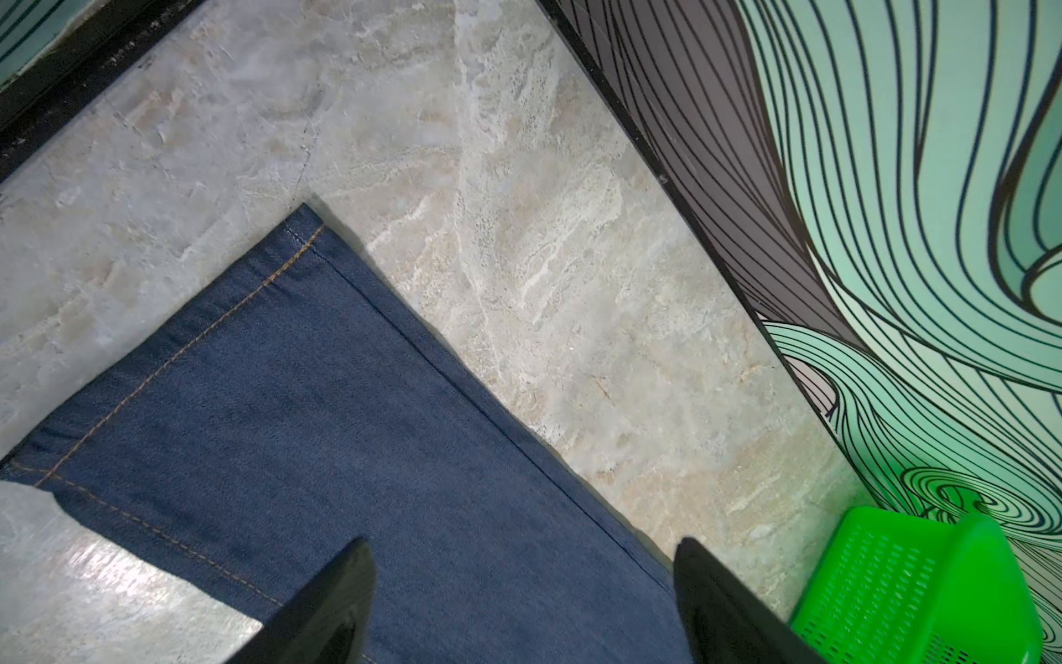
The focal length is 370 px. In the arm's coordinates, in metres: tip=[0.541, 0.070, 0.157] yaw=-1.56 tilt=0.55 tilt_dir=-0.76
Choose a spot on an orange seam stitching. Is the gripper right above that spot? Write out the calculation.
Orange seam stitching: pixel (300, 252)
Where the gripper would land: (425, 413)
Gap right in the image ≈ -0.062 m
Gap up in the image ≈ 0.086 m
Image right, in the arm's axes = (cos(yaw), sin(yaw)) = (cos(-1.56), sin(-1.56)) = (0.011, -1.000)
Image up, in the arm's axes = (-sin(yaw), cos(yaw)) = (1.000, 0.011)
Move = gap right · image right + gap up · image up = -0.062 · (0.011, -1.000) + 0.086 · (1.000, 0.011) = (0.085, 0.063) m
New position = tip + move = (0.541, 0.070) + (0.085, 0.063) = (0.626, 0.133) m
Distance to move = √(0.085² + 0.063²) = 0.106 m
Lined up (within 0.02 m)? 0.106 ≥ 0.02, so no
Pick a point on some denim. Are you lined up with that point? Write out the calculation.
Denim: pixel (293, 425)
Where the gripper would land: (425, 413)
Gap right in the image ≈ -0.069 m
Gap up in the image ≈ 0.001 m
Image right, in the arm's axes = (cos(yaw), sin(yaw)) = (cos(-1.56), sin(-1.56)) = (0.011, -1.000)
Image up, in the arm's axes = (-sin(yaw), cos(yaw)) = (1.000, 0.011)
Move = gap right · image right + gap up · image up = -0.069 · (0.011, -1.000) + 0.001 · (1.000, 0.011) = (0.000, 0.069) m
New position = tip + move = (0.541, 0.070) + (0.000, 0.069) = (0.541, 0.139) m
Distance to move = √(0.000² + 0.069²) = 0.069 m
Lined up (within 0.02 m)? 0.069 ≥ 0.02, so no
